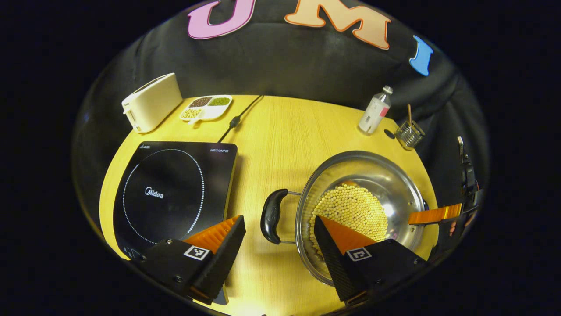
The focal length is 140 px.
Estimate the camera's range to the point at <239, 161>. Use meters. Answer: 0.28 meters
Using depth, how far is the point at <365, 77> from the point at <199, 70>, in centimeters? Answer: 58 centimeters
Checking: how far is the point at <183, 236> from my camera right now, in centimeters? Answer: 13 centimeters
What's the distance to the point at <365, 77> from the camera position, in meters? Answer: 0.33 meters
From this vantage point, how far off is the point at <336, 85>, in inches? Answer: 15 inches
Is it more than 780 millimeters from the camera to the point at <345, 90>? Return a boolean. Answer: false
